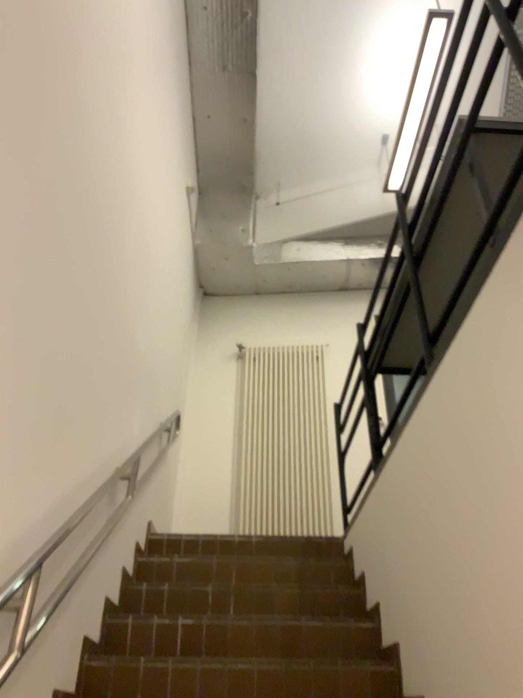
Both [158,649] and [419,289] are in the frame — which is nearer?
[158,649]

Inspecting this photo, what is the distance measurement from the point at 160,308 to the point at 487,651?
108 inches

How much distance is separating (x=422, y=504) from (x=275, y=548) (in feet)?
5.80

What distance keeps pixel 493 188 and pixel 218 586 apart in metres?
2.30

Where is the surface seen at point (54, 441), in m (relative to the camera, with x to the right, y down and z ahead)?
(-0.61, 0.30, 1.76)

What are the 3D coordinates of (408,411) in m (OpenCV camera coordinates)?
(0.59, 0.28, 2.36)

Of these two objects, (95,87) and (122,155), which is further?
(122,155)

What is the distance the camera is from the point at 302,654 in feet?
7.78

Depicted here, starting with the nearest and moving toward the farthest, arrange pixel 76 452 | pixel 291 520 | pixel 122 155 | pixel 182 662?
pixel 76 452
pixel 182 662
pixel 122 155
pixel 291 520

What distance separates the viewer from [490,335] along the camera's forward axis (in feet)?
4.89

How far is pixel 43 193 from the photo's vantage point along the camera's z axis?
160 centimetres

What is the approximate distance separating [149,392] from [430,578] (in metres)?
1.96

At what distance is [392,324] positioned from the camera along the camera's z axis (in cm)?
276

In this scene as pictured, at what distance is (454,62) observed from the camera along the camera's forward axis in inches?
76.6

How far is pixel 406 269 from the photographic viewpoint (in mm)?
2572

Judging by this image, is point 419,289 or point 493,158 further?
point 419,289

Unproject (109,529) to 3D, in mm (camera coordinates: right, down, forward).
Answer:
(-644, 794, 2504)

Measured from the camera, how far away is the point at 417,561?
2.02 m

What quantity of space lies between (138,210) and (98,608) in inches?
70.7

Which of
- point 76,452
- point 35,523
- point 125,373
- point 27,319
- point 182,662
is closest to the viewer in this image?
point 27,319

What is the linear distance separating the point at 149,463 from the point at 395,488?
5.47ft

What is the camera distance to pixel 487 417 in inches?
58.2

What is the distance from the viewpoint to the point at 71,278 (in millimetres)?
1877
